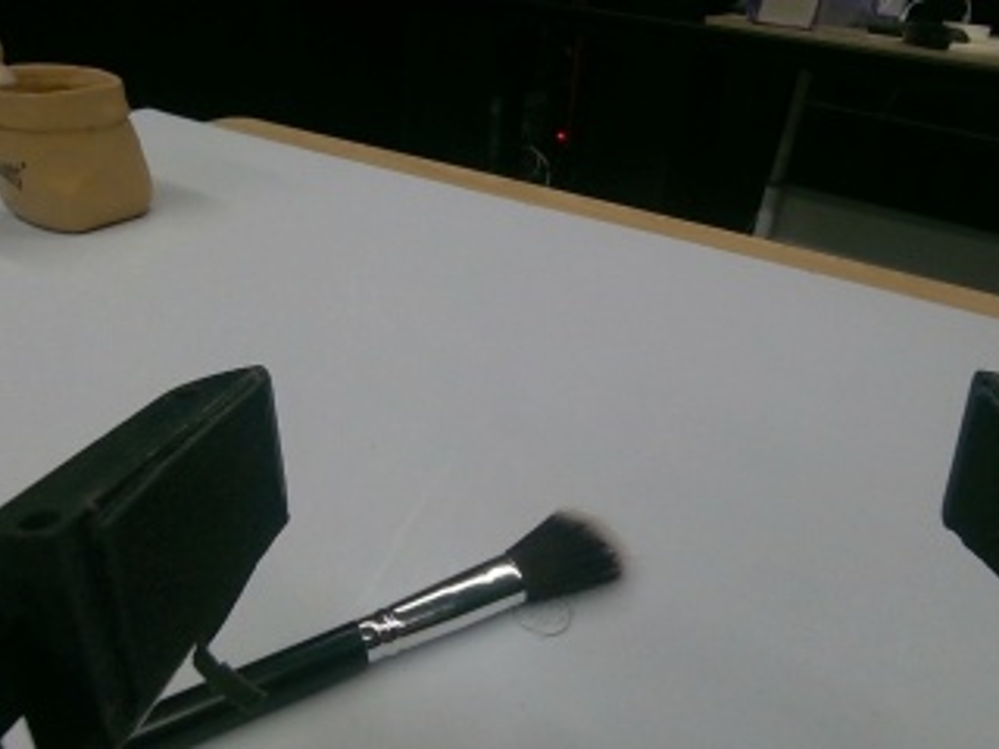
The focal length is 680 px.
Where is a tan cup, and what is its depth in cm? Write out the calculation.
Location: (63, 154)
Edges: (39, 66), (85, 228)
Span in the image = √((85 - 39)² + (228 - 66)²) = 168 px
True span ≈ 9.8 cm
Depth = focal length · true span / span in the image = 680 · 9.8 / 168 = 39.7 cm
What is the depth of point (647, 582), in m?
0.208
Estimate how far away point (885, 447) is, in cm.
27.5
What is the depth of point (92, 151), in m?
0.375
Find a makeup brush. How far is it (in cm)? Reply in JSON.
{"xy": [560, 560], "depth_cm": 19.5}
